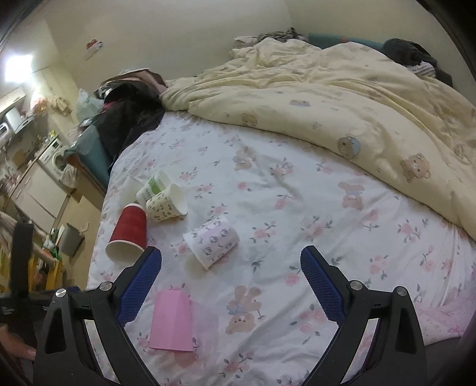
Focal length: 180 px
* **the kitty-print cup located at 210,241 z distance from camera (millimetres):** 264
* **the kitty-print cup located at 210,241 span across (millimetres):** 71
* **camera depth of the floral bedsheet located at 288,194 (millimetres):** 343
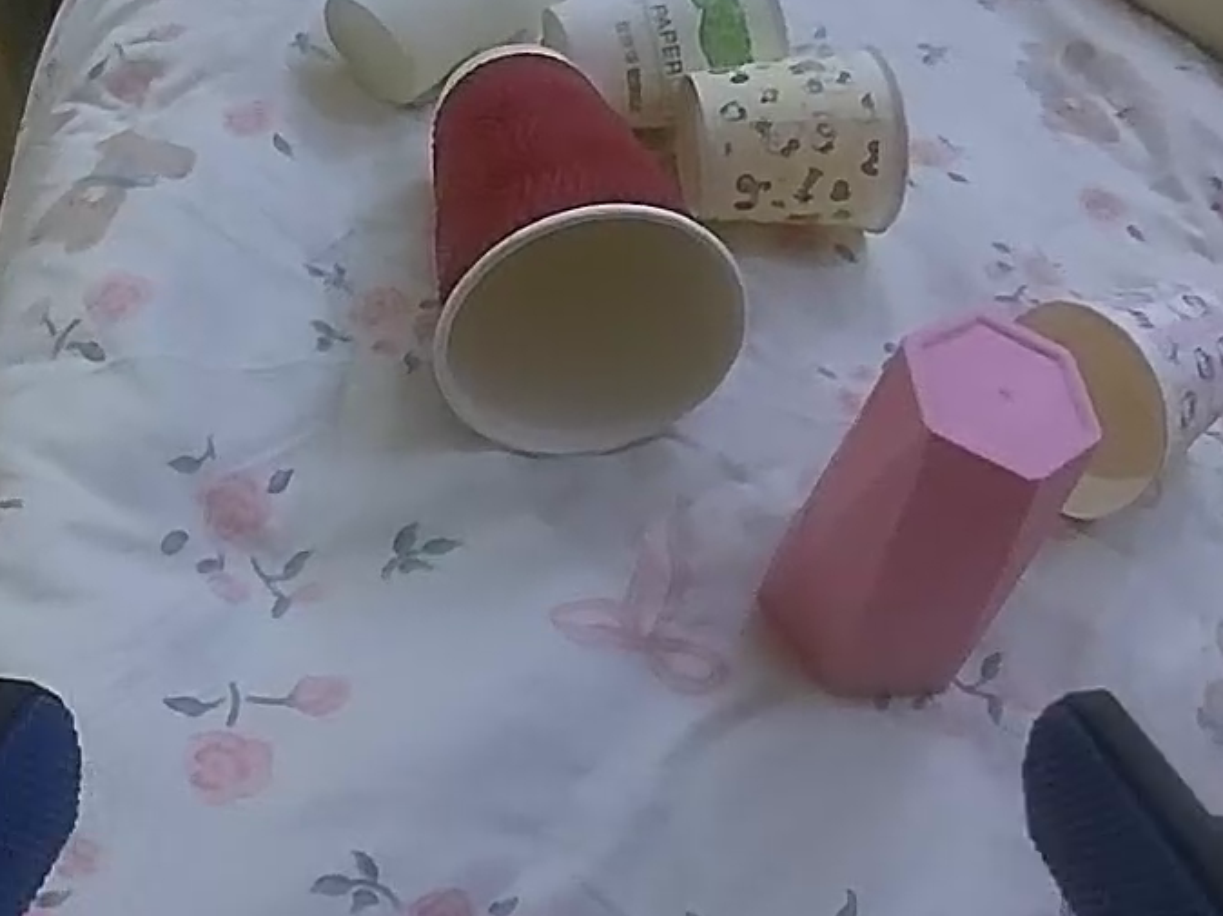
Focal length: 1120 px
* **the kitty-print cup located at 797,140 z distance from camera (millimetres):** 370
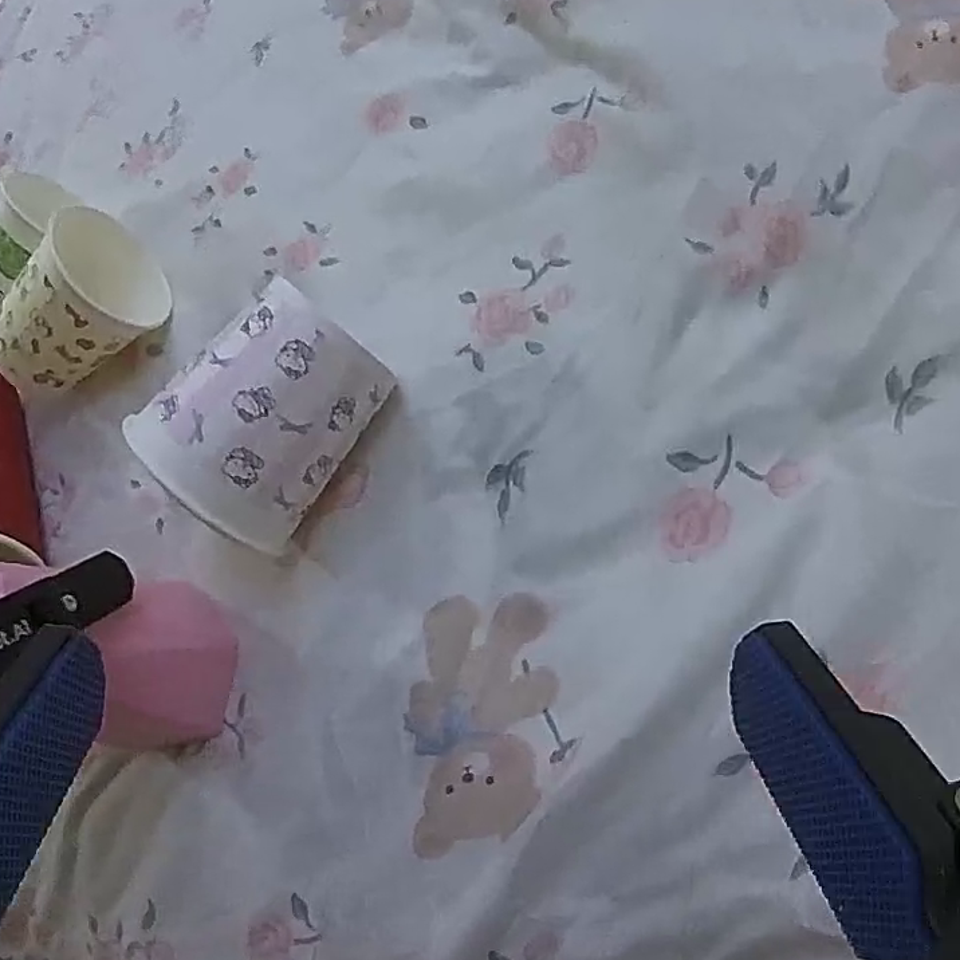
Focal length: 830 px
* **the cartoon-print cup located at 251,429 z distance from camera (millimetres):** 247
